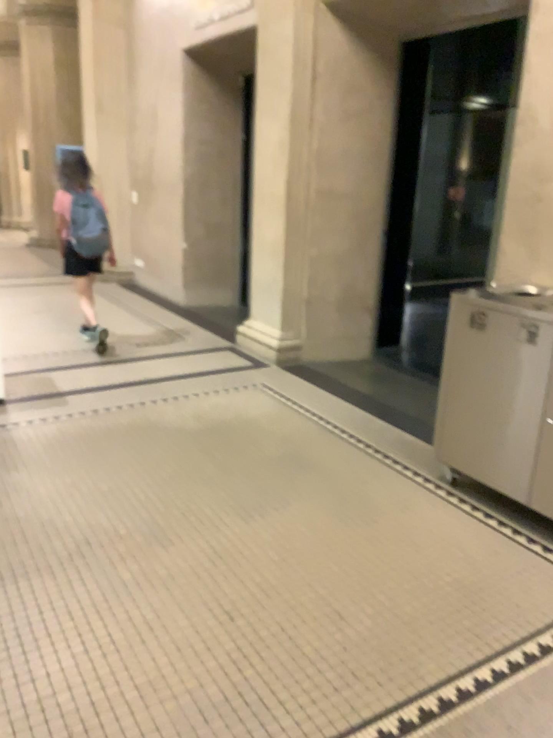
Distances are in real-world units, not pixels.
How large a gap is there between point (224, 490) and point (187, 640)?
40.7 inches

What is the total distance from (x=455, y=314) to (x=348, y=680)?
1.75 m

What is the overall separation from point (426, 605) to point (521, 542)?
0.69 meters

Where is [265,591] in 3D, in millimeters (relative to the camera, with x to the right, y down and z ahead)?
(-39, 868, 2355)

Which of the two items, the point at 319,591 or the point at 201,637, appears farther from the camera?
the point at 319,591

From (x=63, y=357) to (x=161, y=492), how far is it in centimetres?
224

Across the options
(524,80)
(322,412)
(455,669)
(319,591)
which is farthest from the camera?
(322,412)

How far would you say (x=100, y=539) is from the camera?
2633 millimetres

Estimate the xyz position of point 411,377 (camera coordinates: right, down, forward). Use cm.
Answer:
(109, 13, 498)

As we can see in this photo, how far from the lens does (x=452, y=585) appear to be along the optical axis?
7.99 feet

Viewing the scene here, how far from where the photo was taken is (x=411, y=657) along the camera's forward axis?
2045mm

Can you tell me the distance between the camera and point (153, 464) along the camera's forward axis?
3332 mm

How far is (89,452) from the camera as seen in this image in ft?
11.3

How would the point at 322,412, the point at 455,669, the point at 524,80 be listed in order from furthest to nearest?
the point at 322,412 → the point at 524,80 → the point at 455,669

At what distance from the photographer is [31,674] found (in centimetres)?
193

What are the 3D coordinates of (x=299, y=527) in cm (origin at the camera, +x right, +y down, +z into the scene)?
(11, 74, 278)

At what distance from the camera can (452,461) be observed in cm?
314

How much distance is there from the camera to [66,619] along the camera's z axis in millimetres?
2156

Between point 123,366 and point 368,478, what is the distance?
7.64ft

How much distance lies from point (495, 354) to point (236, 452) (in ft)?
4.93

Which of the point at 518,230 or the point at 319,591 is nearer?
the point at 319,591

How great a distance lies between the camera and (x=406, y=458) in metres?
3.51
